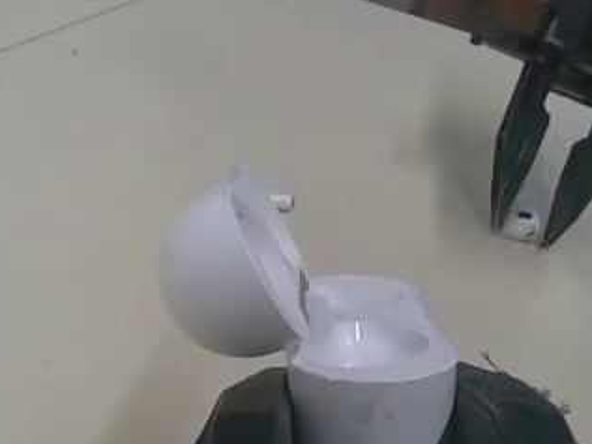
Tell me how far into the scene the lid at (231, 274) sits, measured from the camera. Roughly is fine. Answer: The depth is 9 centimetres.
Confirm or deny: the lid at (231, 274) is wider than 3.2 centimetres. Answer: No
